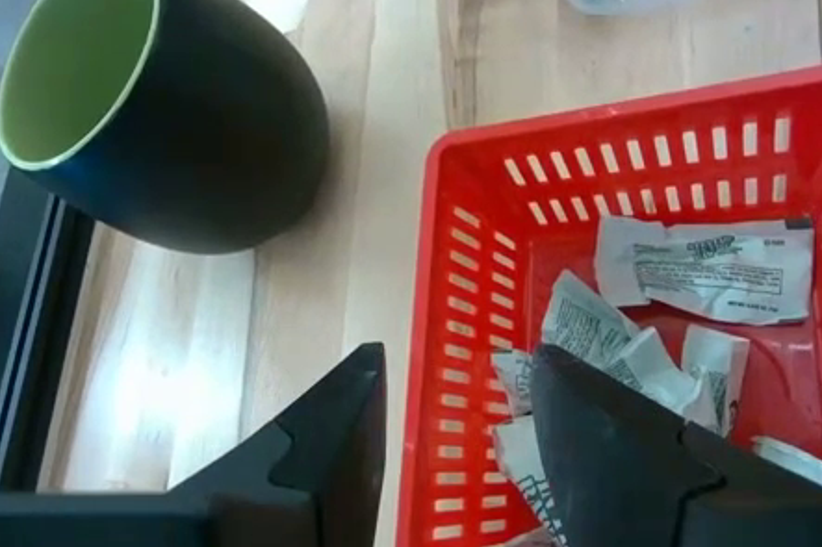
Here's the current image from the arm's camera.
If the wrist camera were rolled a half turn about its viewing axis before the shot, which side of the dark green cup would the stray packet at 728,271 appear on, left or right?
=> left
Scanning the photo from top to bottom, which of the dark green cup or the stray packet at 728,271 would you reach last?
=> the stray packet
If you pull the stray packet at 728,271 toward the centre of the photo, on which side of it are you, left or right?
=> left
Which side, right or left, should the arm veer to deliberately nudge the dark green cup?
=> left
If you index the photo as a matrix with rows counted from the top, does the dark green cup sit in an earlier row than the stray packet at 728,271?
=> yes
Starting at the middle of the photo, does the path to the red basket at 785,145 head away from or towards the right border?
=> towards
